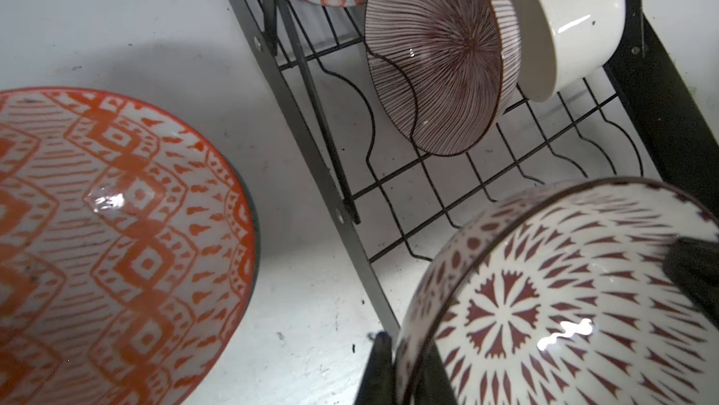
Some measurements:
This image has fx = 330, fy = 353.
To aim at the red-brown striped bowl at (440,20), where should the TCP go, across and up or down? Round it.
3 cm to the right and 7 cm up should do it.
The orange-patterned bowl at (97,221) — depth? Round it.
About 15 cm.
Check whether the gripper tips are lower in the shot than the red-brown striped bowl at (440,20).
Yes.
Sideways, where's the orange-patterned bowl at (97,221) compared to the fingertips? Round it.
Maybe 14 cm to the left.
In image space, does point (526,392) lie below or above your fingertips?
Point (526,392) appears below the fingertips in the photo.
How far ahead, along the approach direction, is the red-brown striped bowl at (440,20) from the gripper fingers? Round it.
Estimated 18 cm.
